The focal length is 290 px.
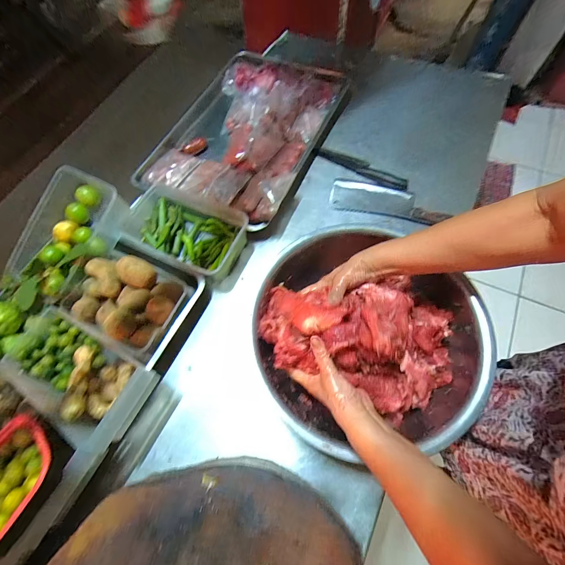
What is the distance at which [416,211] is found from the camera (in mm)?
664

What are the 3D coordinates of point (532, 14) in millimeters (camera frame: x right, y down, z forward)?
(1052, -1125, 1204)

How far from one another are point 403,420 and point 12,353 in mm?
720

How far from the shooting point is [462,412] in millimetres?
401

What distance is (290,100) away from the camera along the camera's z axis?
2.597 ft

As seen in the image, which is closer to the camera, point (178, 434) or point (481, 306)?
point (481, 306)

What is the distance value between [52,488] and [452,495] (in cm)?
48.5

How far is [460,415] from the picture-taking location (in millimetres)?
400

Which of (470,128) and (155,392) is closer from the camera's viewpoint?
(155,392)

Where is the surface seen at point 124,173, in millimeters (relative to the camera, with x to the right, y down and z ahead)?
(-860, -592, 1561)

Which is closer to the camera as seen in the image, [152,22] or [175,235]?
[152,22]

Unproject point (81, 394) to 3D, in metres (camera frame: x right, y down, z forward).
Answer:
(-0.310, 0.173, 0.442)

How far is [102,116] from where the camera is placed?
4.178 feet

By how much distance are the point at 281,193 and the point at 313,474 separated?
533 mm

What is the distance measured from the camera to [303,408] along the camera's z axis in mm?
490

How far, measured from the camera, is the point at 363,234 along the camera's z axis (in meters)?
0.528

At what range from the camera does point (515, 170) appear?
1.485 meters

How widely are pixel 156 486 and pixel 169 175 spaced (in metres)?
0.649

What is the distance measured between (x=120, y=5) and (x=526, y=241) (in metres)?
0.559

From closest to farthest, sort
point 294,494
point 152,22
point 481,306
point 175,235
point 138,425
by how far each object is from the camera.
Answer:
point 152,22, point 294,494, point 481,306, point 138,425, point 175,235

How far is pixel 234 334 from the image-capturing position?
0.630 meters

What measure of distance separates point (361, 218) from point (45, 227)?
706 millimetres

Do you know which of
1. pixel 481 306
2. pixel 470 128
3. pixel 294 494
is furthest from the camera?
pixel 470 128
